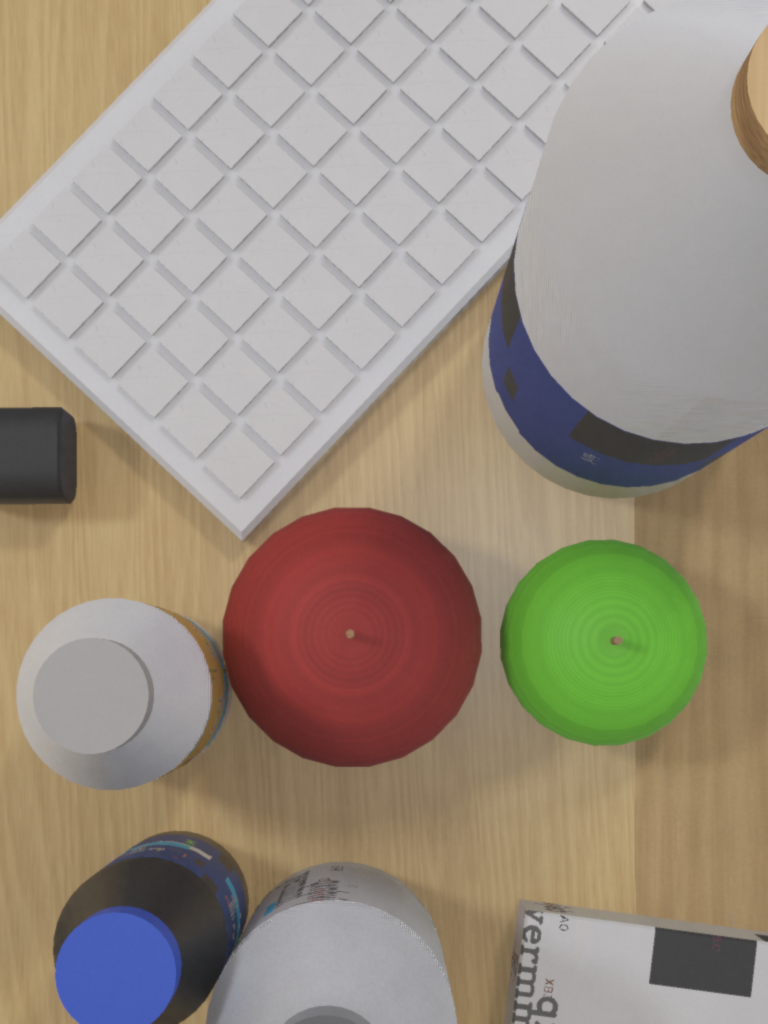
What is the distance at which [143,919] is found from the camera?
0.480 meters

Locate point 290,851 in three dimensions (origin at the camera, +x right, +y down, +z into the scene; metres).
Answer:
(-0.030, 0.110, 0.627)

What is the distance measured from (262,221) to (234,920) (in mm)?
223

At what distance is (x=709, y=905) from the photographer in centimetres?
62.6

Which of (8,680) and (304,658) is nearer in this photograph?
(304,658)

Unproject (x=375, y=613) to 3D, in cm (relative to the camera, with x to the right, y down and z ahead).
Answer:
(-0.2, 2.9, 56.1)

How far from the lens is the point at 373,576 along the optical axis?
56.4 cm

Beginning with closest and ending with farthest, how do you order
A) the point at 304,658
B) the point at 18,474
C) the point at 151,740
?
the point at 151,740
the point at 304,658
the point at 18,474

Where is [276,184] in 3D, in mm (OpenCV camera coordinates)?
(-35, -106, 627)

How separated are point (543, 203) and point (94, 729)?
0.188m

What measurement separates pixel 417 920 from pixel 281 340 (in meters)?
0.190

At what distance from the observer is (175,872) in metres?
0.524

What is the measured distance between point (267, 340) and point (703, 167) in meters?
0.280

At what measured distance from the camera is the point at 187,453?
2.044ft

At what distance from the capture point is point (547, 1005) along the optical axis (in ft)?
1.948

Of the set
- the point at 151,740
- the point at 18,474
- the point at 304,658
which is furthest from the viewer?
the point at 18,474

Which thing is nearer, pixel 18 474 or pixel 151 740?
pixel 151 740

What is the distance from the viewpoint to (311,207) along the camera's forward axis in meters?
0.627

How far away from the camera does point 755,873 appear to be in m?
0.626

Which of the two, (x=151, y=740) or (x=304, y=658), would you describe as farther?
(x=304, y=658)

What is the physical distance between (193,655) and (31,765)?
0.117m

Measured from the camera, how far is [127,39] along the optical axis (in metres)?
0.649

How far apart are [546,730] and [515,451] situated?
0.092 meters
